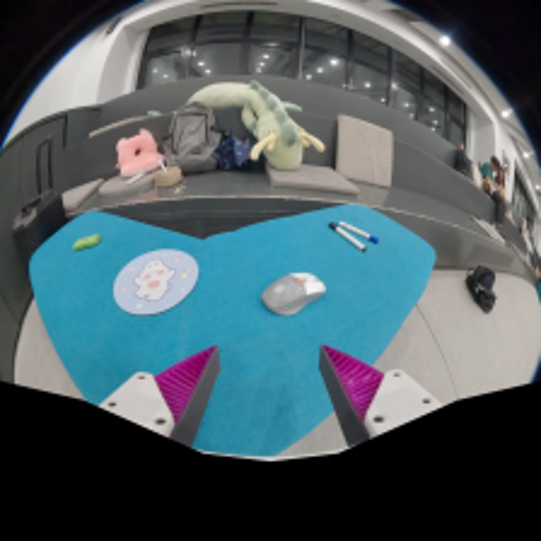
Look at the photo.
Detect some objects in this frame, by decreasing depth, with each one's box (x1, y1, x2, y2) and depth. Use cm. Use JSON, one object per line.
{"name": "beige cushion", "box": [336, 116, 394, 186], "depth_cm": 117.8}
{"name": "dark blue bag", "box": [215, 135, 261, 169], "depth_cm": 104.5}
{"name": "beige cushion", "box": [266, 164, 360, 193], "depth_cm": 103.2}
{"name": "pink plush toy", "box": [116, 130, 162, 176], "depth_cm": 97.2}
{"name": "gray backpack", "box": [162, 101, 222, 174], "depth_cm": 95.2}
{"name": "green dragon plush toy", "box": [188, 80, 324, 169], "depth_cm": 89.7}
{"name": "round blue mouse pad", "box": [114, 249, 198, 316], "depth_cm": 38.9}
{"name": "gray computer mouse", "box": [261, 273, 326, 316], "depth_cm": 35.1}

